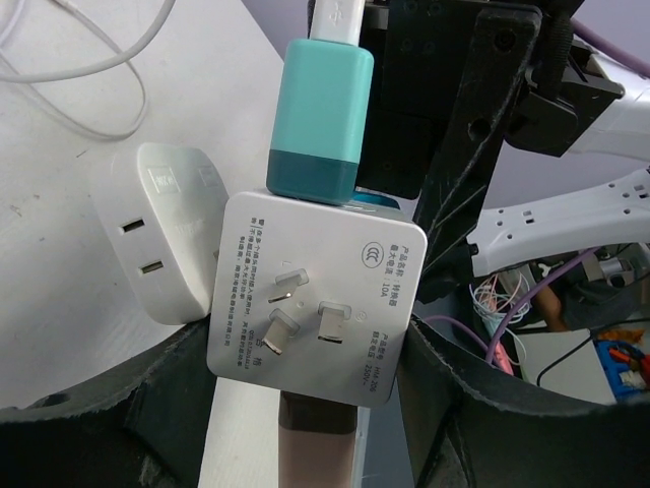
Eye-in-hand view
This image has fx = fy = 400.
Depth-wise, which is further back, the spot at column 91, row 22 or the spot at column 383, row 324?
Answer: the spot at column 91, row 22
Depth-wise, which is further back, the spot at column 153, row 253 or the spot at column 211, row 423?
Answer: the spot at column 211, row 423
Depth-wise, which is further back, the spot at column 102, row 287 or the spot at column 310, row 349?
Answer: the spot at column 102, row 287
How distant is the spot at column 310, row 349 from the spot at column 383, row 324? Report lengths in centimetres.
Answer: ~2.3 centimetres
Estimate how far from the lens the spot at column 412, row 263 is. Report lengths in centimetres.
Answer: ~11.4 centimetres
